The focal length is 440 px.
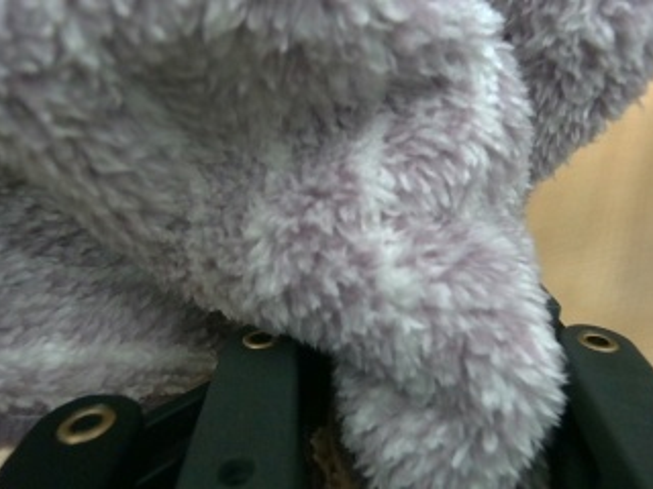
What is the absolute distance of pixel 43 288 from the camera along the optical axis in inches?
3.64

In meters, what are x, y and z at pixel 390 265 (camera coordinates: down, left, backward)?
(0.003, -0.009, -0.061)

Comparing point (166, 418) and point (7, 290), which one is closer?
point (166, 418)

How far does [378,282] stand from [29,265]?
71mm

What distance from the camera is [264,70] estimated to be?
0.215 ft

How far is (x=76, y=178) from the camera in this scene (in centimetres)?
7.3

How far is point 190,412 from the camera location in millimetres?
69

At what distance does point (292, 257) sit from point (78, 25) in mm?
44

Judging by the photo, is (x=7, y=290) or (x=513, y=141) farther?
(x=7, y=290)

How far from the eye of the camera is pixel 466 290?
0.059m

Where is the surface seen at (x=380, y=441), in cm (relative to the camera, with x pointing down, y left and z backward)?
(2.9, -0.8, -6.4)

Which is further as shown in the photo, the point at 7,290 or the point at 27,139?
the point at 7,290

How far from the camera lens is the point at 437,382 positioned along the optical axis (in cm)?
6.0

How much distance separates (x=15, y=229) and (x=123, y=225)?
0.081 ft

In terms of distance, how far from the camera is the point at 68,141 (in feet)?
0.229

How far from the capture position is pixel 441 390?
0.060m

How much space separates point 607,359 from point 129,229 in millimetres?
80
